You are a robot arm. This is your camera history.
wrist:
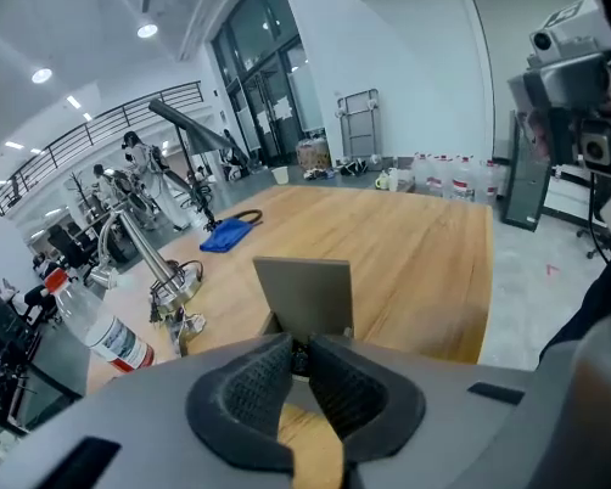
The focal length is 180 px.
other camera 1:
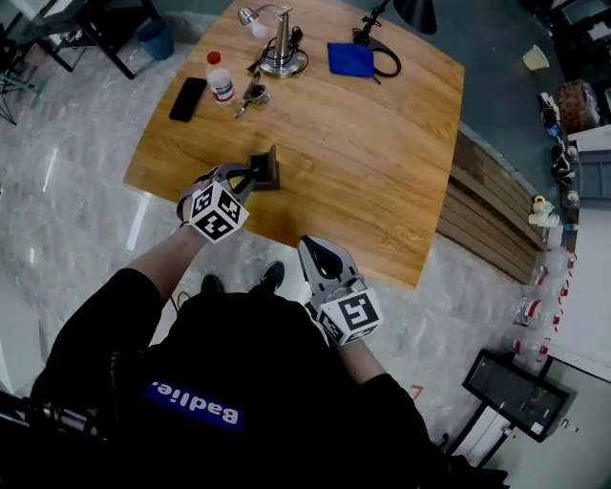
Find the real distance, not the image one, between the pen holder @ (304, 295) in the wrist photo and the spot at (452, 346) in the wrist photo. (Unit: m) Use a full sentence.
As the crow flies, the pen holder @ (304, 295) in the wrist photo to the spot at (452, 346) in the wrist photo is 0.21 m.
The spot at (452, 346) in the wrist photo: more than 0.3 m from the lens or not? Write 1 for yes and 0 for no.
0
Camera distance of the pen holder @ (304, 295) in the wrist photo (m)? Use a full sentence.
Along the camera's viewing axis, the pen holder @ (304, 295) in the wrist photo is 0.15 m out.
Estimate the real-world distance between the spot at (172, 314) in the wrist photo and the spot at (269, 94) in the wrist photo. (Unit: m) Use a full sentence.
Going straight from the spot at (172, 314) in the wrist photo to the spot at (269, 94) in the wrist photo covers 4.76 m.
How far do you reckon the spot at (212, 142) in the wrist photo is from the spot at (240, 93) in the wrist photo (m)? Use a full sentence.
The spot at (212, 142) in the wrist photo and the spot at (240, 93) in the wrist photo are 5.35 m apart.
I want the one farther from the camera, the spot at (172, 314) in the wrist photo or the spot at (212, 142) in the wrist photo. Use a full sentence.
Depth comparison of the spot at (172, 314) in the wrist photo and the spot at (212, 142) in the wrist photo: the farther is the spot at (212, 142) in the wrist photo.
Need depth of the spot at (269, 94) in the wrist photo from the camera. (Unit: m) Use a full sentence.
The estimated depth of the spot at (269, 94) in the wrist photo from the camera is 3.44 m.
